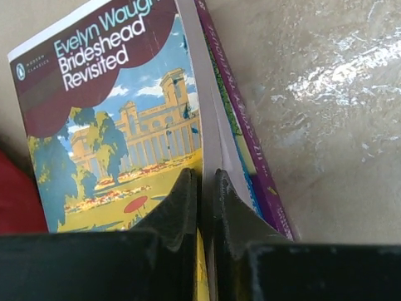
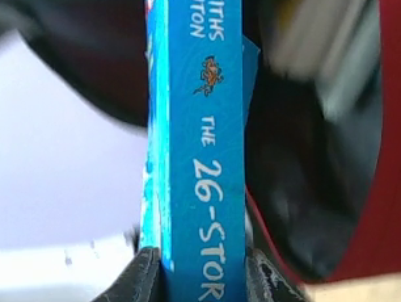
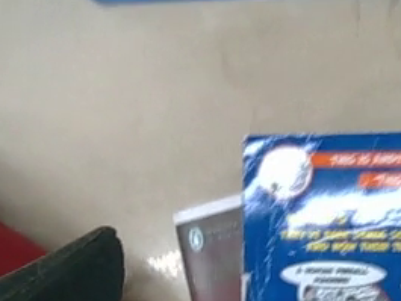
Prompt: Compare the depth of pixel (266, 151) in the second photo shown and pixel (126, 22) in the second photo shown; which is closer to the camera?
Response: Pixel (126, 22) in the second photo shown

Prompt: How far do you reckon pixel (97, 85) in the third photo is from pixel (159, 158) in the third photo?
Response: 0.071 m

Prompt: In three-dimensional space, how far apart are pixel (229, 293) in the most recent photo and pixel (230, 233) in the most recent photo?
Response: 0.029 m

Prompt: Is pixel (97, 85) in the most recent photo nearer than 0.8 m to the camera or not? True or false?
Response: True

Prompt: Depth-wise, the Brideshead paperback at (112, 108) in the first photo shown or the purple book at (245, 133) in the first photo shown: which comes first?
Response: The Brideshead paperback

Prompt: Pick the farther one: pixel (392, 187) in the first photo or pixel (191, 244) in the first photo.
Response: Pixel (392, 187) in the first photo

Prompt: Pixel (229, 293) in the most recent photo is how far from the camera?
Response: 0.288 m

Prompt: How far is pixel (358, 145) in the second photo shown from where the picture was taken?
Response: 0.391 m

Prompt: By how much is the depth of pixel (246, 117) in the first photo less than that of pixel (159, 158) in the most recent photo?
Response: 0.189 m

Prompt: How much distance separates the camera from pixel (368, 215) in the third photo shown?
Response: 0.242 m

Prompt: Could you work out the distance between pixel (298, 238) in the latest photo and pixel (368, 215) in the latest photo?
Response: 0.031 m

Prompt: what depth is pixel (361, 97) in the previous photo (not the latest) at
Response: 0.396 m

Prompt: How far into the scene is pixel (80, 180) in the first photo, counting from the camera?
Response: 0.180 m

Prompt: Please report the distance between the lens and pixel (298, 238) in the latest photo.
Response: 0.251 m

